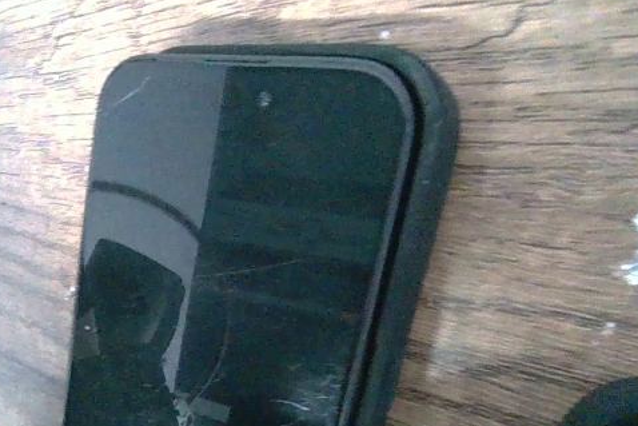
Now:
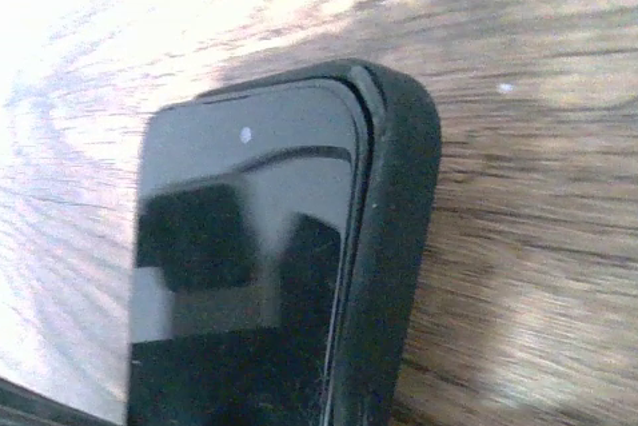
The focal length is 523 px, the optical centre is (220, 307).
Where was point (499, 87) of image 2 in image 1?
[381, 34]
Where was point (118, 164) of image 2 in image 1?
[19, 128]
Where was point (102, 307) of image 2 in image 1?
[7, 276]
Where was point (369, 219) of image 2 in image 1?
moved
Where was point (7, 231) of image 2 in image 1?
out of view
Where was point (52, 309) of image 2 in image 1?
out of view
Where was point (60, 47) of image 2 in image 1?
out of view
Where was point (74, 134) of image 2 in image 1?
out of view
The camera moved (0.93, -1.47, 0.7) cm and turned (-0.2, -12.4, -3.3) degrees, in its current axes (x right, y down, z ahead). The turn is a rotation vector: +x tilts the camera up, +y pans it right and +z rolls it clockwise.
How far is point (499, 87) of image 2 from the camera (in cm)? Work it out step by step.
Same point in image 1: (381, 34)
Lens distortion: small
Without the rotation = (381, 34) rotated by (0.2, 12.4, 3.3) degrees = (534, 18)
Shift in y = 18 - 87 = -69 px
Pixels from centre = 18 - 307 = -289 px
Depth = (focal length × move down - pixels from centre × move ahead) / shift = (523 × (-1.47) - (-289) × 0.7) / (-69) = (-768.81 - (-202.3)) / (-69) = -566.51 / (-69) = 8.2 cm
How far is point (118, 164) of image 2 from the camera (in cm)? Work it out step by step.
Same point in image 1: (19, 128)
Lens distortion: small
Without the rotation = (19, 128) rotated by (0.2, 12.4, 3.3) degrees = (150, 128)
Shift in y = 128 - 164 = -36 px
Pixels from centre = 128 - 307 = -179 px
Depth = (focal length × move down - pixels from centre × move ahead) / shift = (523 × (-1.47) - (-179) × 0.7) / (-36) = (-768.81 - (-125.3)) / (-36) = -643.51 / (-36) = 17.9 cm
